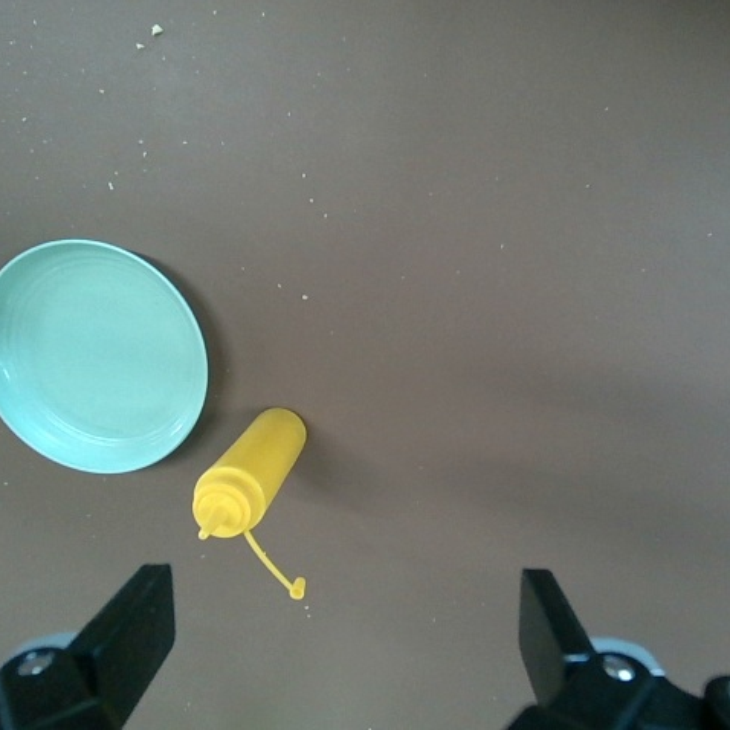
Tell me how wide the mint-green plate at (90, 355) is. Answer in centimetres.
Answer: 19.6
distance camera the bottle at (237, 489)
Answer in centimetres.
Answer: 37.2
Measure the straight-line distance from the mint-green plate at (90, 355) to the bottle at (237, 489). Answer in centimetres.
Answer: 22.5
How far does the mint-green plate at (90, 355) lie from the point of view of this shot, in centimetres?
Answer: 50.4
